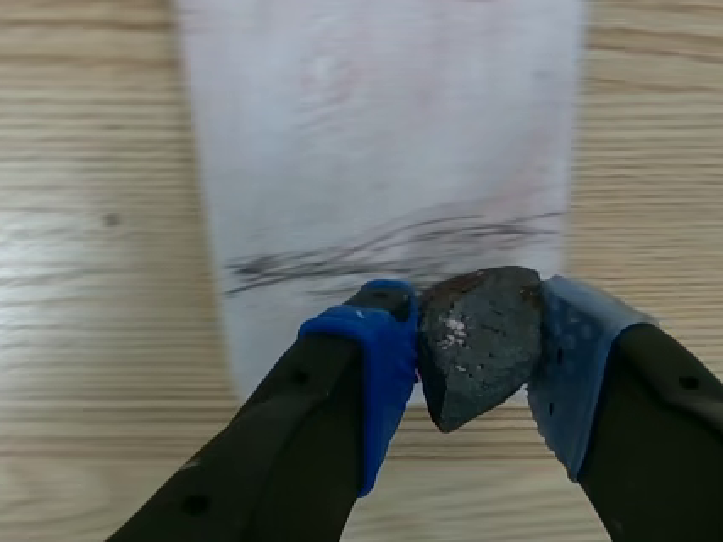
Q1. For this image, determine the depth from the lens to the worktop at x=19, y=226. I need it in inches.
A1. 5.2

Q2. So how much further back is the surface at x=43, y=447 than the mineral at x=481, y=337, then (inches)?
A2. 1.2

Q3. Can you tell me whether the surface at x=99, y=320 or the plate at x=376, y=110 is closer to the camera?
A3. plate at x=376, y=110

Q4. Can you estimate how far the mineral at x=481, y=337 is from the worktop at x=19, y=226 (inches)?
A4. 3.6

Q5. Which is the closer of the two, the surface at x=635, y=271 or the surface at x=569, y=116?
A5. surface at x=569, y=116

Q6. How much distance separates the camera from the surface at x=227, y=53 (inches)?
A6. 4.1

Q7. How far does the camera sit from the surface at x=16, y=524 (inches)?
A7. 6.5

